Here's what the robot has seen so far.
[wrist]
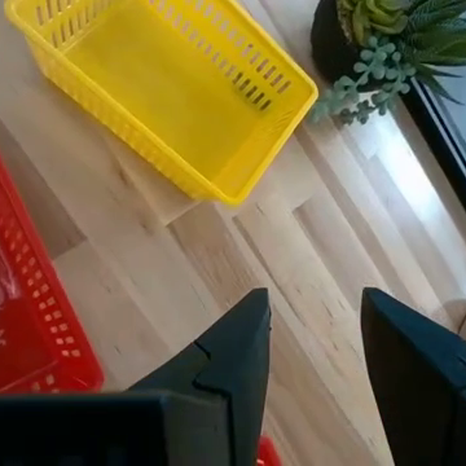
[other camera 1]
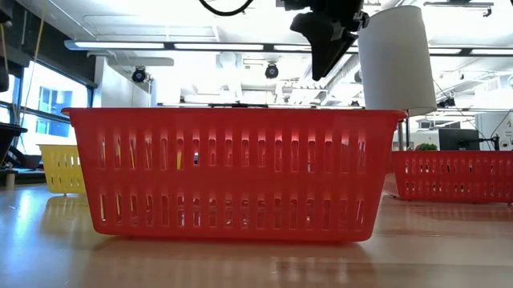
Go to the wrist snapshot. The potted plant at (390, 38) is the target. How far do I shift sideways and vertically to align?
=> 76 millimetres to the right, then 84 millimetres up
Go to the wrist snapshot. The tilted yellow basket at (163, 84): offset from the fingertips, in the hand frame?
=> 93 millimetres to the left, then 50 millimetres up, then 221 millimetres forward
